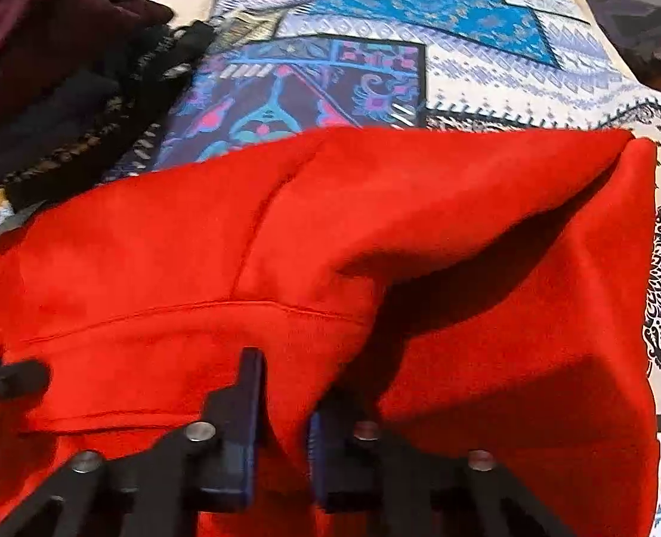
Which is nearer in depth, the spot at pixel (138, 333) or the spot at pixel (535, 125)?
the spot at pixel (138, 333)
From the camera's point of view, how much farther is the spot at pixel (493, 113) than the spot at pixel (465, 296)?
0.104 m
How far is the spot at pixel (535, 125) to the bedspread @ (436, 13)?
0.184 m
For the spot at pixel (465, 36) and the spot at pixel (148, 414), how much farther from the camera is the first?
0.138 m
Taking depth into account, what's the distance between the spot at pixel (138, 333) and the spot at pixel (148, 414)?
0.037 m
